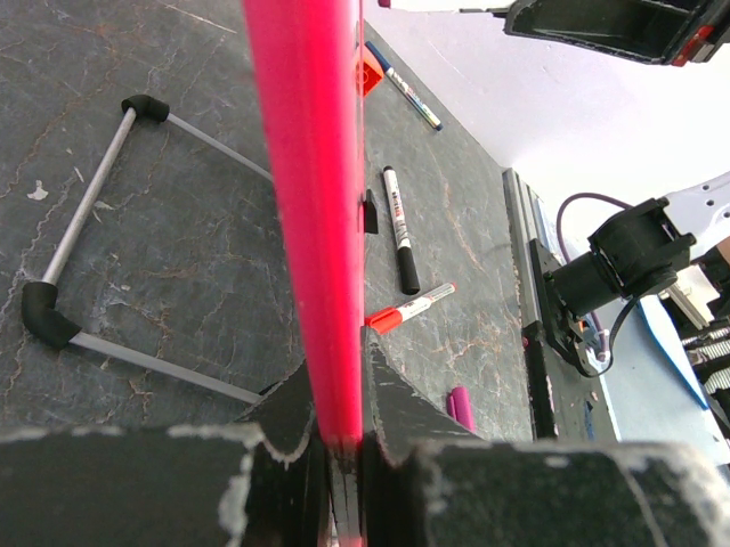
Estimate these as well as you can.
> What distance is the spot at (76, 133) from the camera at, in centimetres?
22.8 centimetres
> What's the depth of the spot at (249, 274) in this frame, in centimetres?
26.1 centimetres
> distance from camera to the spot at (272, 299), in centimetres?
26.4 centimetres
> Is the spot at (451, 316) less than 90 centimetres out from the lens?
yes
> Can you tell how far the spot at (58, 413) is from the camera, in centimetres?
16.3 centimetres
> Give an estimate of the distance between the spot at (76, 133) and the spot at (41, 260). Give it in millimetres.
75 millimetres
